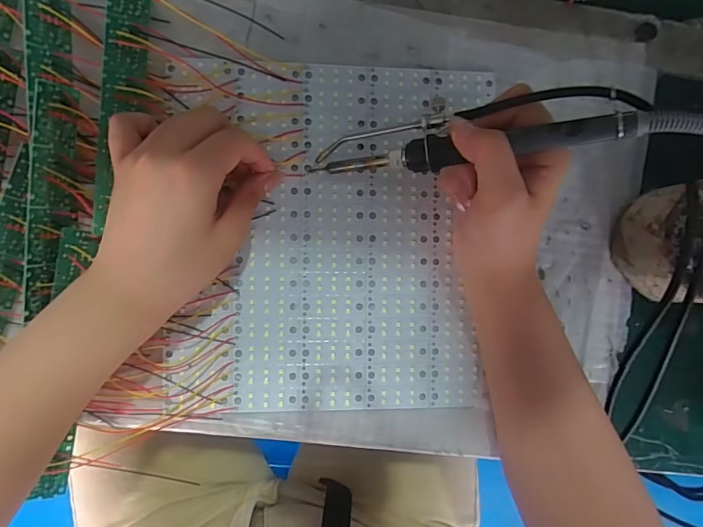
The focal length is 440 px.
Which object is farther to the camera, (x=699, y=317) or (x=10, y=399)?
(x=699, y=317)

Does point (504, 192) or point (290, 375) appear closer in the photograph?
point (504, 192)

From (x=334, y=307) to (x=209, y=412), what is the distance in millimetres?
112

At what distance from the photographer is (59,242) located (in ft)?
0.881

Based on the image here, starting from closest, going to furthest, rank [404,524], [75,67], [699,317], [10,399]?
[10,399], [75,67], [699,317], [404,524]

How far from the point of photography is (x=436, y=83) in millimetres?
317

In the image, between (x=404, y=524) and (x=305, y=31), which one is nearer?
(x=305, y=31)

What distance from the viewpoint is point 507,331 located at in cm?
28.0

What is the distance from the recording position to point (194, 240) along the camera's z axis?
0.241 meters

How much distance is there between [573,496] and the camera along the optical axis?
26.9 centimetres

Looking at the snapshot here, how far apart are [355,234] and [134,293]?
14.7cm

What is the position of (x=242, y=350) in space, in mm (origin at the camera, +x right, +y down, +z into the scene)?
(-76, 60, 304)

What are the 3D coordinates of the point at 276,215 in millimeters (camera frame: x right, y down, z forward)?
(-52, -33, 307)

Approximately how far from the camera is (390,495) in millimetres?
452

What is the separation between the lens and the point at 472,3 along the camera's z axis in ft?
1.050

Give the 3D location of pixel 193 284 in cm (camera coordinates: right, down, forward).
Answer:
(-9.1, 1.2, 25.3)

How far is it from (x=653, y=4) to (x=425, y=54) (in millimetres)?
378

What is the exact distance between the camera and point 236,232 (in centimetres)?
26.9

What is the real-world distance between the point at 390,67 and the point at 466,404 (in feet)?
0.810

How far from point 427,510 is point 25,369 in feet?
1.295

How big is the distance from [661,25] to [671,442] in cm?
31.2

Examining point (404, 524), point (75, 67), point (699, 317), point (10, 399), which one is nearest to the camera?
point (10, 399)

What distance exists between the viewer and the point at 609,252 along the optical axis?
33.5 centimetres
